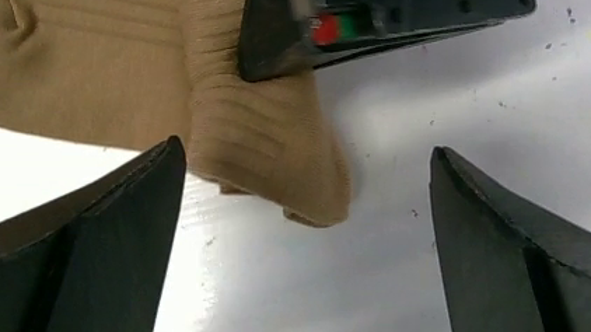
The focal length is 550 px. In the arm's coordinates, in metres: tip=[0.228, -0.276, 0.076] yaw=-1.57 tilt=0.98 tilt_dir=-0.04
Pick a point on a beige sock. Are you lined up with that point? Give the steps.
Beige sock: pixel (52, 32)
Spot straight below the gripper: (304, 154)
Error right in the picture ~ -0.095 m
Error up in the picture ~ 0.043 m
Picture right, in the arm's axes = (cos(yaw), sin(yaw)) = (cos(-1.57), sin(-1.57)) = (0.001, -1.000)
Picture up, in the arm's axes = (-sin(yaw), cos(yaw)) = (1.000, 0.001)
Move = error right * picture right + error up * picture up = -0.095 * (0.001, -1.000) + 0.043 * (1.000, 0.001) = (0.043, 0.095) m
Goal = tip + move = (0.228, -0.276) + (0.043, 0.095) = (0.271, -0.181) m
Distance to move = sqrt(0.043**2 + 0.095**2) = 0.104 m
Lined up (within 0.02 m)? 0.104 >= 0.02, so no
